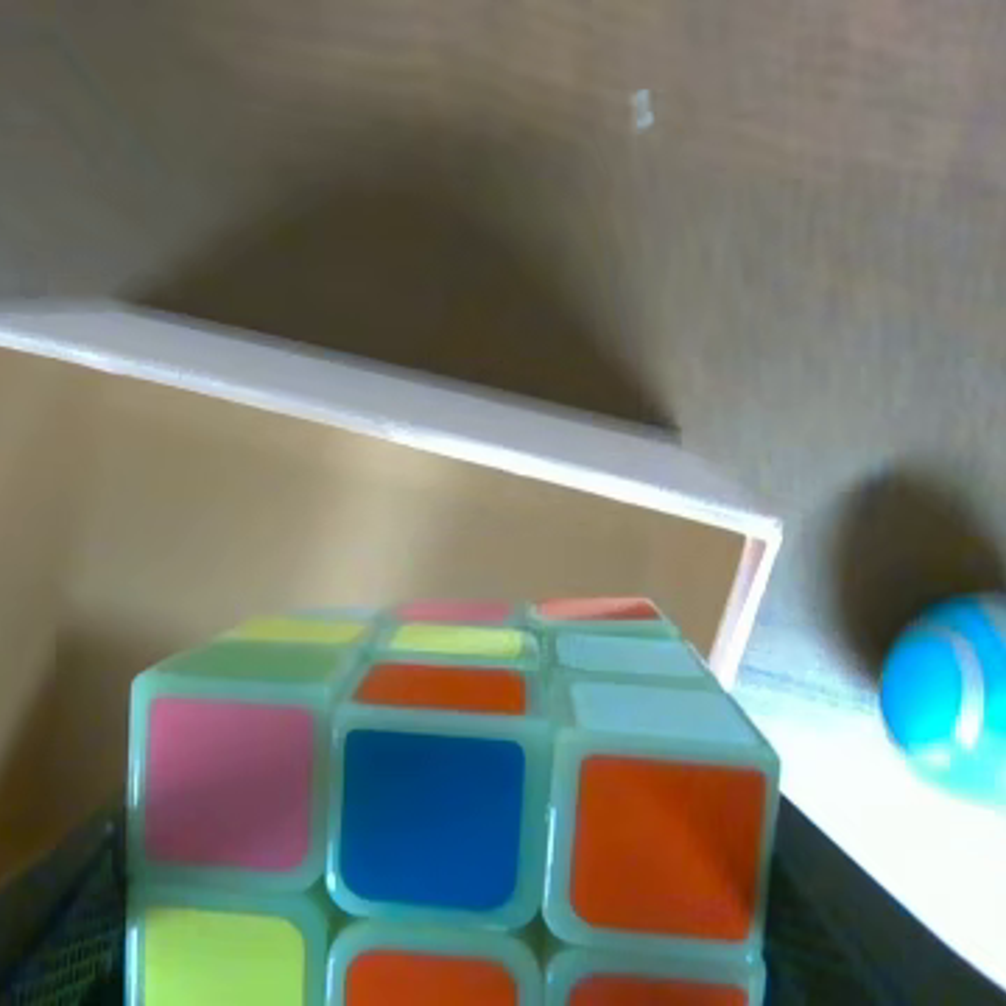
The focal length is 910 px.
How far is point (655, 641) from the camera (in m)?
0.110
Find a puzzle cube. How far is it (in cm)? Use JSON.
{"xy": [398, 965], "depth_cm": 7.8}
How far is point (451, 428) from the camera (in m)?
0.200
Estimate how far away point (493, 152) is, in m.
0.267
